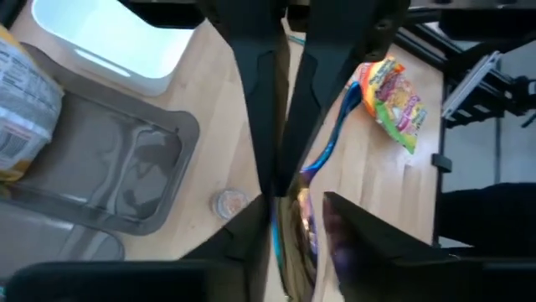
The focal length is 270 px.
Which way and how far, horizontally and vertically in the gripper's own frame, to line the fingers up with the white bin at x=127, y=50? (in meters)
Left: 0.20 m, up: 0.06 m.
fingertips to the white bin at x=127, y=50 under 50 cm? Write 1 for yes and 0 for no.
1
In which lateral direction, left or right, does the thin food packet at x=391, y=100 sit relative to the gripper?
Right.
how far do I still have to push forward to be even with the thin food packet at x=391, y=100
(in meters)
~0.38 m.
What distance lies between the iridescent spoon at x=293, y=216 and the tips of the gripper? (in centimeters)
~1 cm.
